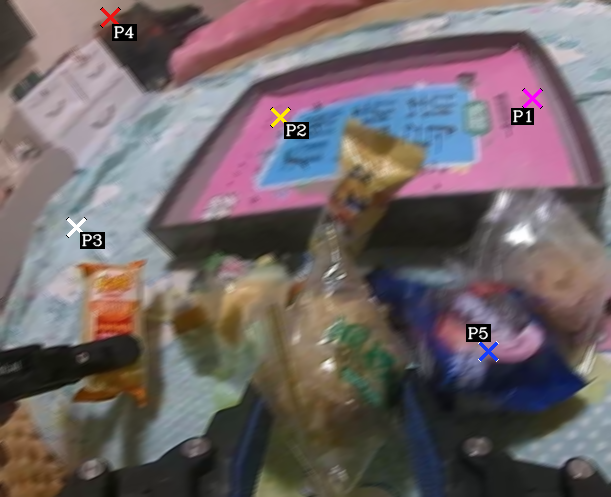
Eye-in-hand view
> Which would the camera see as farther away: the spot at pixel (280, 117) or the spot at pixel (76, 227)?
the spot at pixel (76, 227)
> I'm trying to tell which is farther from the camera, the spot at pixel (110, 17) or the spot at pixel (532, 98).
the spot at pixel (110, 17)
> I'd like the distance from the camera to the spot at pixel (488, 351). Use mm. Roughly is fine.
roughly 99 millimeters
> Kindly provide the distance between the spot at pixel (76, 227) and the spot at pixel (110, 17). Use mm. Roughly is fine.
roughly 1825 millimeters
